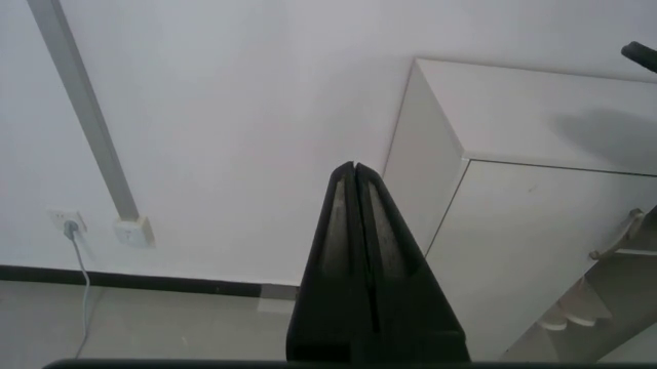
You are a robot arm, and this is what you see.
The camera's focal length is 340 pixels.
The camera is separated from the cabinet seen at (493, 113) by 39 centimeters.
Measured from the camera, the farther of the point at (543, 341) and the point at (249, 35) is the point at (543, 341).
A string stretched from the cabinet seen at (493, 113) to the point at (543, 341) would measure 73 centimeters.
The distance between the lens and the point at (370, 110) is 59 centimeters.
